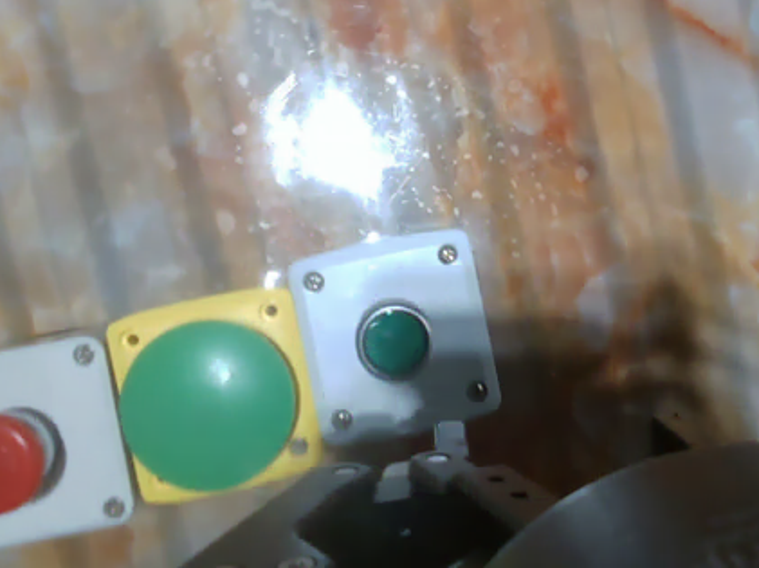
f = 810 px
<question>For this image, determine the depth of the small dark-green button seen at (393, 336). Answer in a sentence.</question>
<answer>The estimated depth of the small dark-green button seen at (393, 336) from the camera is 29.5 cm.</answer>
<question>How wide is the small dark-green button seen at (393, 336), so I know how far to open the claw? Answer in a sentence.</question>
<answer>Measured across, the small dark-green button seen at (393, 336) comes to 2.5 cm.</answer>
